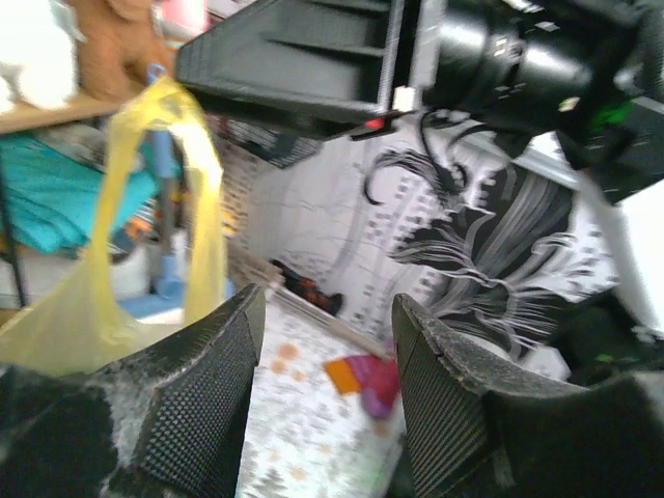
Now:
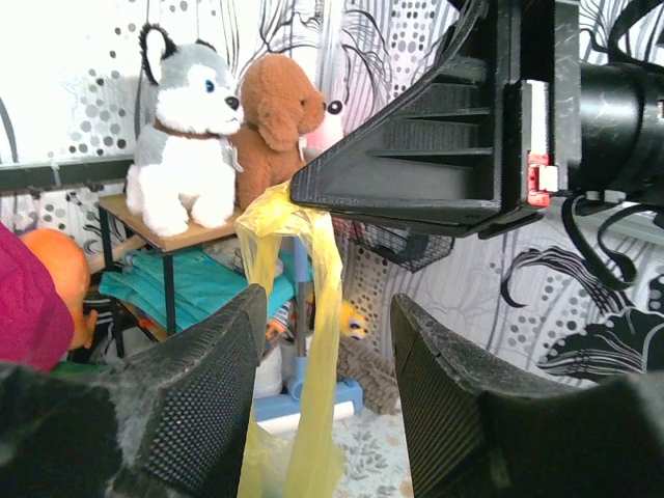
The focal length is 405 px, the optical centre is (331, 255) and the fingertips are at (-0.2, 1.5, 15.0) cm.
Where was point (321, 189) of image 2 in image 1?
[209, 70]
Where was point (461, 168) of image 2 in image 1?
[352, 67]
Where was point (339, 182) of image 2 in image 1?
[229, 64]
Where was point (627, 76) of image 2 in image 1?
[482, 10]
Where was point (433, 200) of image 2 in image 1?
[323, 97]
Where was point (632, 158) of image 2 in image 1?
[475, 85]
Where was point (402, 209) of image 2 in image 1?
[293, 102]
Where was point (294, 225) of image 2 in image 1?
[165, 119]
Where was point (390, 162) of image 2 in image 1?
[283, 49]
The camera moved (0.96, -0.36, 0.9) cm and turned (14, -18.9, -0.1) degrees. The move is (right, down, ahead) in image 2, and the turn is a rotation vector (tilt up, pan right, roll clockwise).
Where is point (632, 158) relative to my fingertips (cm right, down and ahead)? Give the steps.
Match in image 1: (475, 85)
Lens distortion: too large to triangulate
Estimated depth ~ 16.7 cm
Right of the camera ~ 12.6 cm
Down from the camera ~ -4.1 cm
Offset = (right, down, depth) - fingertips = (12.6, -4.1, 16.7) - (-0.2, 1.5, 15.0) = (12.8, -5.6, 1.7) cm
Between the fingers? no
